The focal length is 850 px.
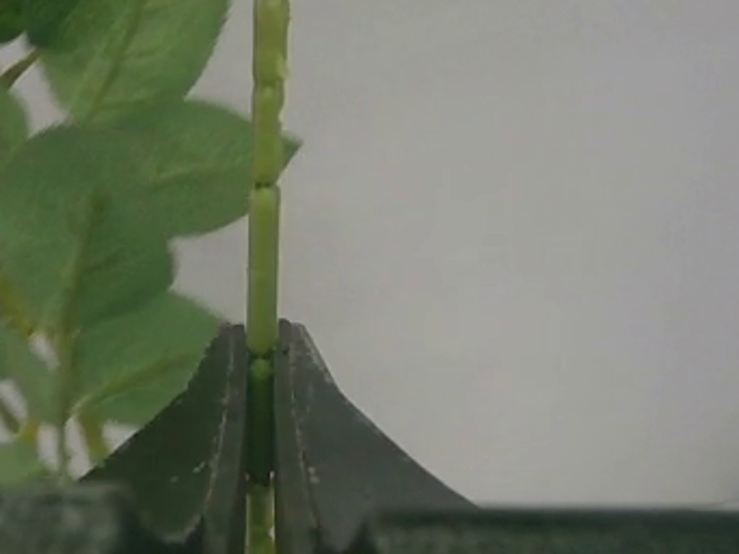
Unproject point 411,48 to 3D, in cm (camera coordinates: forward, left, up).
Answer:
(42.4, -2.0, 11.5)

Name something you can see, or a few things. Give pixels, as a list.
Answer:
- thin green stem (266,40)

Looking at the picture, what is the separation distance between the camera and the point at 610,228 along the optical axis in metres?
0.49

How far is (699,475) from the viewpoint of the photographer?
596 millimetres

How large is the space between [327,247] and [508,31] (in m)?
0.15

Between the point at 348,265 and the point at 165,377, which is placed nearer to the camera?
the point at 165,377

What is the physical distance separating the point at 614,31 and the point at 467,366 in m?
0.20

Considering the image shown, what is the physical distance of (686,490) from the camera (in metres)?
0.60

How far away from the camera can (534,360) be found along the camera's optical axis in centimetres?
52.6

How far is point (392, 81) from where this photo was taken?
1.408 ft

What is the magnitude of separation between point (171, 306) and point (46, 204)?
0.03m

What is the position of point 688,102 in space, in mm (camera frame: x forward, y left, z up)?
(466, -167, 93)

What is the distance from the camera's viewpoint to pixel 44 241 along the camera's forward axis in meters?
0.14

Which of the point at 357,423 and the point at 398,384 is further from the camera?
the point at 398,384

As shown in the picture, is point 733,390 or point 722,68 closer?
point 722,68

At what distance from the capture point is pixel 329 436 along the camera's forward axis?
0.314ft

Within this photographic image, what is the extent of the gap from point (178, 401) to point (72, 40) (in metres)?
0.07

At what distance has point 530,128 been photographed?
17.92 inches
